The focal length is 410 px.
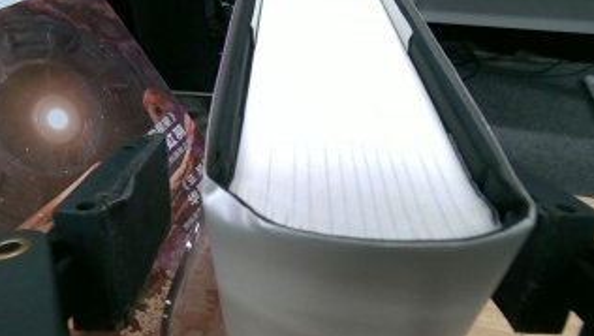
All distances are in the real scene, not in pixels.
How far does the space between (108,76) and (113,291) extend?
0.506ft

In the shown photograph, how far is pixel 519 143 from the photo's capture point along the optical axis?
1416mm

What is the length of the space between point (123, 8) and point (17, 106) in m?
1.182

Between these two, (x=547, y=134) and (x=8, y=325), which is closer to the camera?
(x=8, y=325)

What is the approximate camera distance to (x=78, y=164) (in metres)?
0.177

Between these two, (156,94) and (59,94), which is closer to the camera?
(59,94)

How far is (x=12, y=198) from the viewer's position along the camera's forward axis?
0.155 m

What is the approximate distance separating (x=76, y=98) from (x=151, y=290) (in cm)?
10.0

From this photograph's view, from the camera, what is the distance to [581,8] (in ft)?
4.698

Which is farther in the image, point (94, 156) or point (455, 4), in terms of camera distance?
point (455, 4)

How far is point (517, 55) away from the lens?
6.070 feet

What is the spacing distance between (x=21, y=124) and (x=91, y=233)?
0.417 ft

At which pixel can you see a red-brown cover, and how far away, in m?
[14,111], 0.158 m

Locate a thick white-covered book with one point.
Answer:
(343, 128)

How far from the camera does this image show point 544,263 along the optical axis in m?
0.076

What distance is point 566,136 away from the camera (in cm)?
143.8

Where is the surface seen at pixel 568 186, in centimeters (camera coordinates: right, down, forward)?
(79.8, 5.4, 125.7)

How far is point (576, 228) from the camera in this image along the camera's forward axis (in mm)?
75

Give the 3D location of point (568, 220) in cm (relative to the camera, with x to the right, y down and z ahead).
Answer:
(4.7, 0.9, 7.4)
